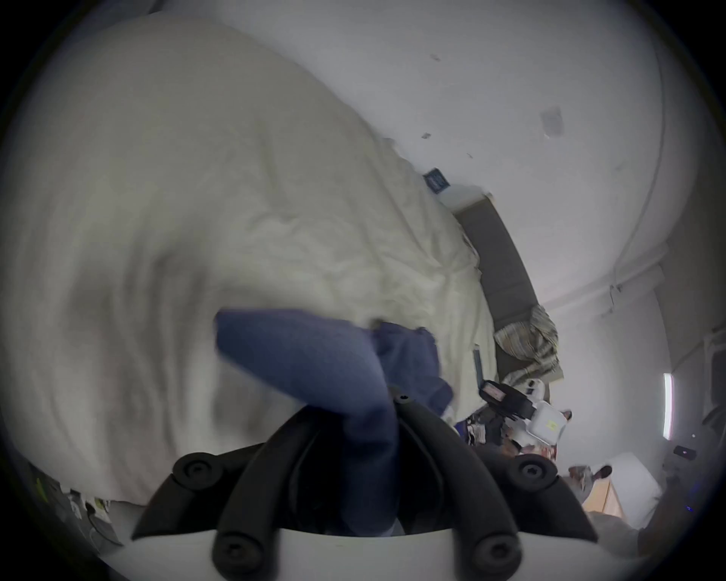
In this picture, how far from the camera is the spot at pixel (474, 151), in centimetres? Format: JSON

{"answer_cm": 97.5}

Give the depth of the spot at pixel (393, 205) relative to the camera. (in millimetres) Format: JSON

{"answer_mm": 542}

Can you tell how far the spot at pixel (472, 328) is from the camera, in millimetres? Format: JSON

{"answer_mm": 743}

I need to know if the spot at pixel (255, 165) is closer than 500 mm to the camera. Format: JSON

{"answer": true}

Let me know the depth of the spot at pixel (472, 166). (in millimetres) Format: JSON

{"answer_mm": 1072}

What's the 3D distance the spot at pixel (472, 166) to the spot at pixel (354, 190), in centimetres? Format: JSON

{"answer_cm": 110.2}

